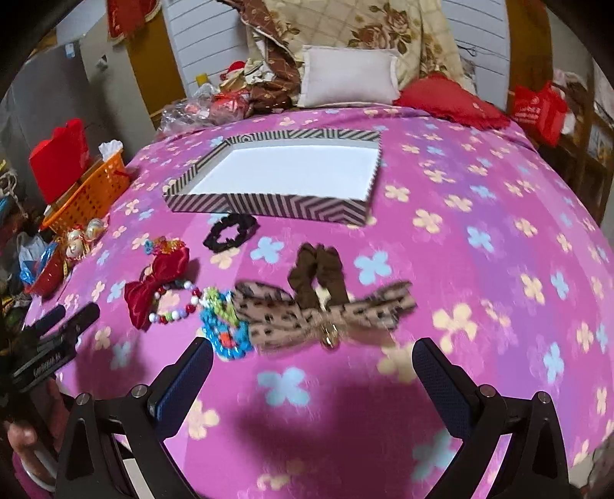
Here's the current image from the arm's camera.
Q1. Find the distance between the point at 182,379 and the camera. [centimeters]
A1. The camera is 7.5 centimeters from the point at 182,379.

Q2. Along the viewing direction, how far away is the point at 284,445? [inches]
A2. Around 5.5 inches.

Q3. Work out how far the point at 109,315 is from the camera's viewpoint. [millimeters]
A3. I'd say 237 millimeters.

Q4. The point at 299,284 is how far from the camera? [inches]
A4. Around 8.1 inches.

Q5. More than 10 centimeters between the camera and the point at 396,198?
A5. Yes.

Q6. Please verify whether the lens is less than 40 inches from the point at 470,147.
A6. Yes.

